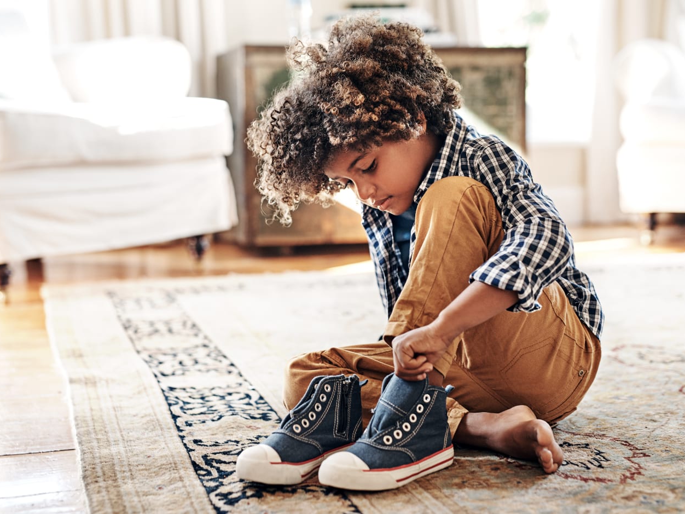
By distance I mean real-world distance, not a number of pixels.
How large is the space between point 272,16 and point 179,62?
2.66 ft

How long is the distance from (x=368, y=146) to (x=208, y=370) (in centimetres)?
57

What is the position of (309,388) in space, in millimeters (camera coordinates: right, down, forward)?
(-37, 152, 958)

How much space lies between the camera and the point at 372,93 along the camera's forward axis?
101 cm

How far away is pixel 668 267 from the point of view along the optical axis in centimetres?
238

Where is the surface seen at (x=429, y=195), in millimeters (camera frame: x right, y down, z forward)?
(97, -68, 930)

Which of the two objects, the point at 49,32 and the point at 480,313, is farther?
the point at 49,32

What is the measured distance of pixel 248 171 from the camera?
8.97ft

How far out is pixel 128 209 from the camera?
2342 millimetres

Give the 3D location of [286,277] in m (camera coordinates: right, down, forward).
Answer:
(-0.16, 0.06, 2.33)

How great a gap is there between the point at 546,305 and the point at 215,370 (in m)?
0.63

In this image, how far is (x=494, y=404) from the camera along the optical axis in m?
1.04

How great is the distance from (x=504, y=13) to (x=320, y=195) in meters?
2.84

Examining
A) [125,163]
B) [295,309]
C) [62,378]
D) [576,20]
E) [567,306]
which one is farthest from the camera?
[576,20]

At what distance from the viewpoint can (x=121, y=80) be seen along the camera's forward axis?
8.37 feet

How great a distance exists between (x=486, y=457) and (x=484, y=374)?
0.32 feet

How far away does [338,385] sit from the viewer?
0.95 m

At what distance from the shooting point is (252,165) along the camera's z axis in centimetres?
274

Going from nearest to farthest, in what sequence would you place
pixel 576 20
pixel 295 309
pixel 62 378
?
pixel 62 378 < pixel 295 309 < pixel 576 20

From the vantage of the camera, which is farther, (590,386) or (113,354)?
(113,354)

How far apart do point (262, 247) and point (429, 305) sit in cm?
210

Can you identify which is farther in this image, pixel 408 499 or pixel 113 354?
pixel 113 354

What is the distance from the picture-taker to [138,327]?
5.72ft
